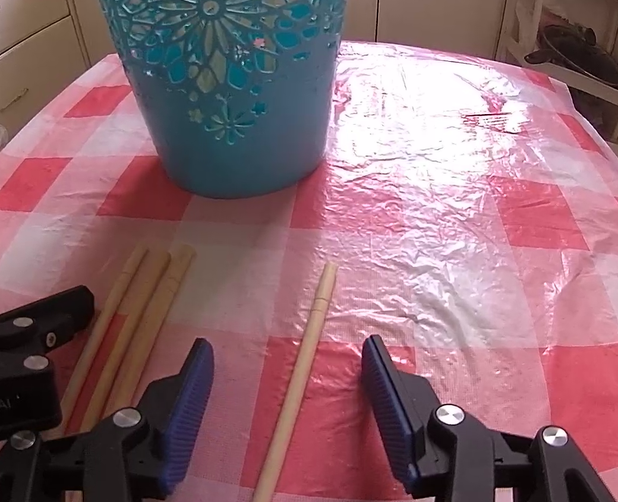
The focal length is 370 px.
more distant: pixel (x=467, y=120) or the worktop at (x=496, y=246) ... pixel (x=467, y=120)
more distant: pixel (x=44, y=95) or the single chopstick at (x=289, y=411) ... pixel (x=44, y=95)
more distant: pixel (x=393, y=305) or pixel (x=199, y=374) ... pixel (x=393, y=305)
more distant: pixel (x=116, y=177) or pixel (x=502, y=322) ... pixel (x=116, y=177)
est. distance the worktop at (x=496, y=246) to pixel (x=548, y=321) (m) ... 0.05
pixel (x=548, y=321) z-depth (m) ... 0.13
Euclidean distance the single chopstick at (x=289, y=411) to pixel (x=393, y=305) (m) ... 0.06
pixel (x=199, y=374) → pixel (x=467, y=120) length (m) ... 0.24
